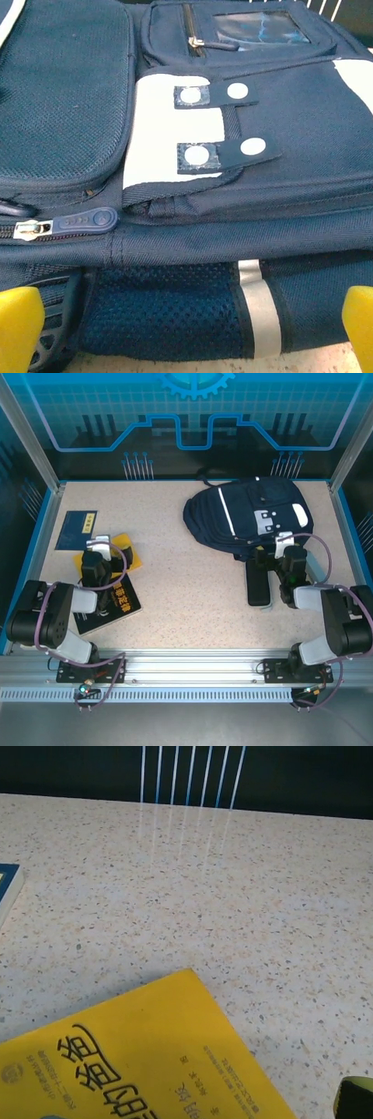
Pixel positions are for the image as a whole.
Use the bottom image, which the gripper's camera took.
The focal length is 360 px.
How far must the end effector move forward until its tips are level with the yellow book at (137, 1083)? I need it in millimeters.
Around 48 millimeters.

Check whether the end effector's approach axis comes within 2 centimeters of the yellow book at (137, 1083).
No.

